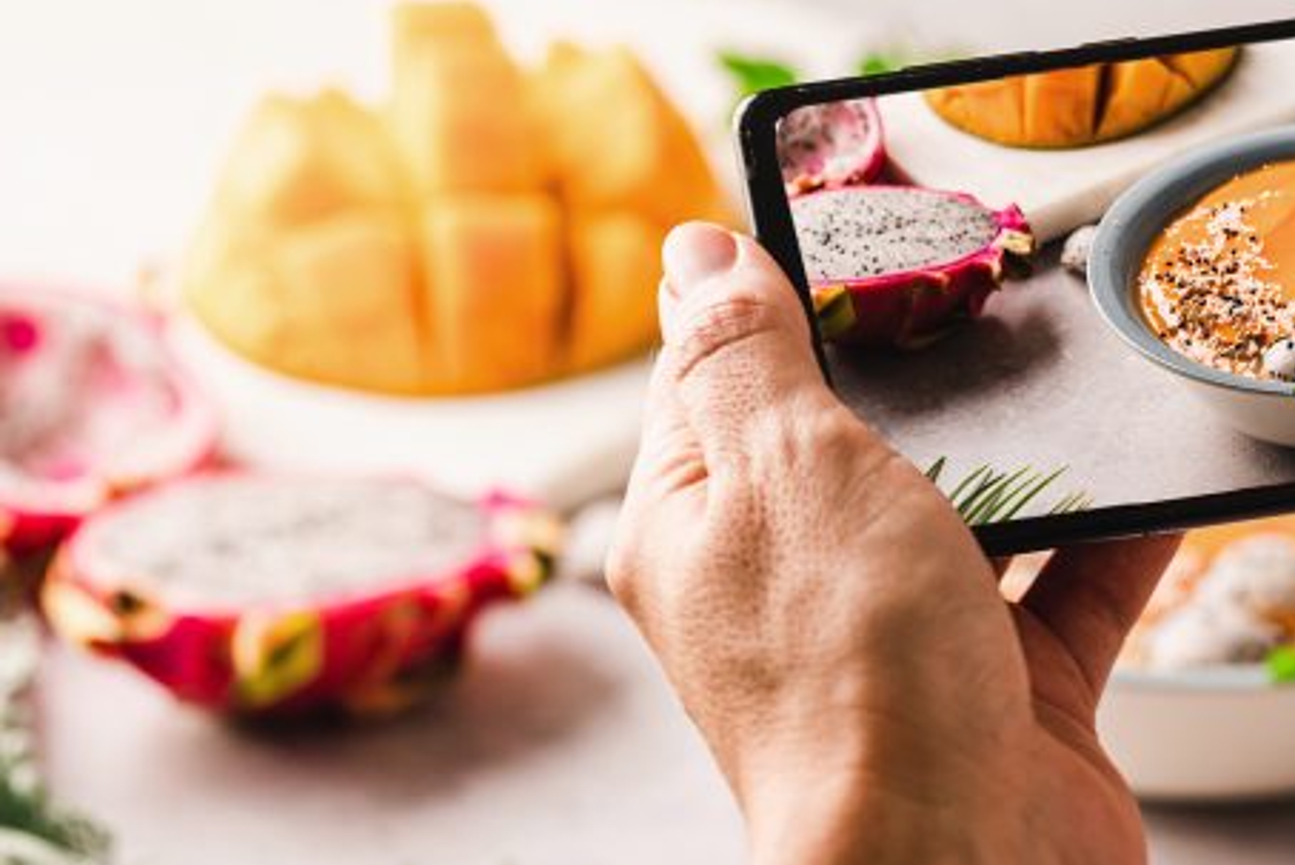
Which has the larger depth value, the dragon fruit at pixel <295, 589> or the smartphone at pixel <1293, 255>?
The dragon fruit is further.

Could you tell me how long the dragon fruit at pixel <295, 589> is in the real world?
Best guess, 0.110 m.

